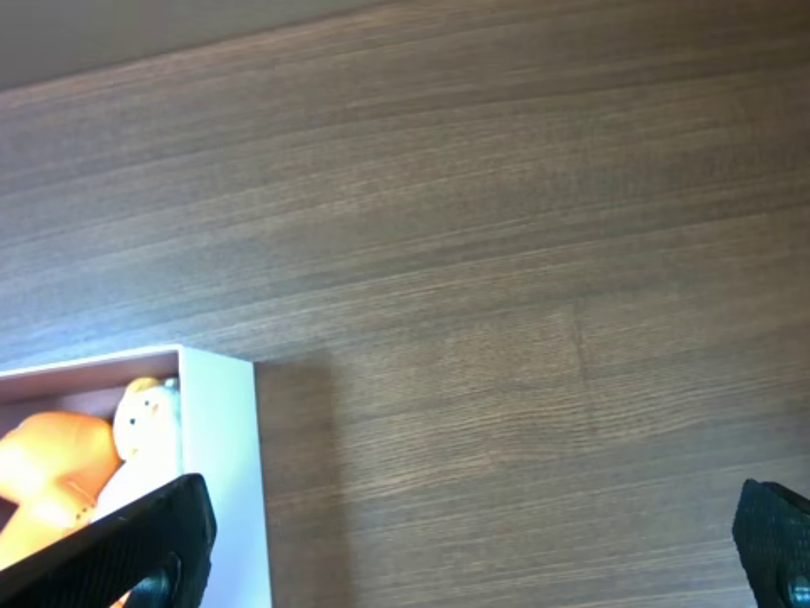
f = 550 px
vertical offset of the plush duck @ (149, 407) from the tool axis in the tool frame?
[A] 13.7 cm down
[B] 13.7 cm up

A

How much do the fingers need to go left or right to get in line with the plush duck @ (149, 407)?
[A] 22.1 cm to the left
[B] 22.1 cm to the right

A

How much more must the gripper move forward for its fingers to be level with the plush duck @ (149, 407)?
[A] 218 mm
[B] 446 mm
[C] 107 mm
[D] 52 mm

A

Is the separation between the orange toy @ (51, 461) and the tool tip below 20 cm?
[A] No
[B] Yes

A

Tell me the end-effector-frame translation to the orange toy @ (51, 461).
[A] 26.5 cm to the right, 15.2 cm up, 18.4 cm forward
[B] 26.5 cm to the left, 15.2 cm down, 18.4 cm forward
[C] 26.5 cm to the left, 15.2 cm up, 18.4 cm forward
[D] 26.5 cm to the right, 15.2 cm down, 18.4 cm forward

B

